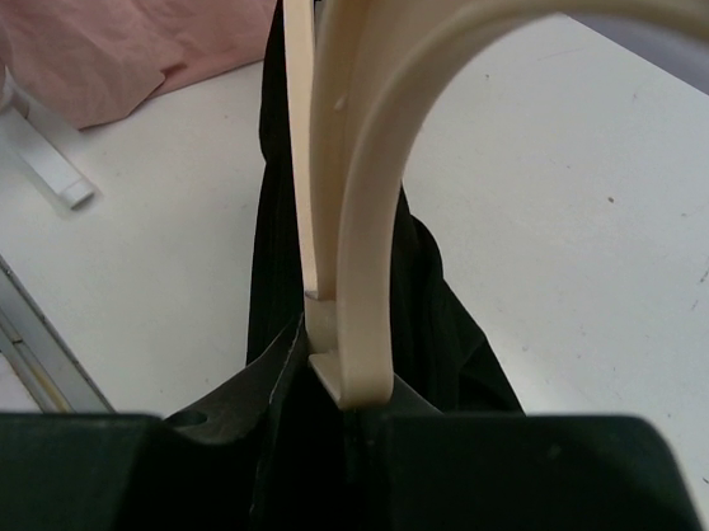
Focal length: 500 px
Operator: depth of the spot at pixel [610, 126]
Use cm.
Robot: 55.6 cm
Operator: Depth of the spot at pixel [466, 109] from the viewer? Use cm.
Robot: 56.5 cm
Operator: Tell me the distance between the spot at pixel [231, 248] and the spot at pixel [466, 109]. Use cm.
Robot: 30.7 cm
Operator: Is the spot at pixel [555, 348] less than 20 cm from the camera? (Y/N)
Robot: N
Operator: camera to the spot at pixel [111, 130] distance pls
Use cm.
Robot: 54.6 cm
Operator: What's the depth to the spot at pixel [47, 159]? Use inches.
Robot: 19.8 in
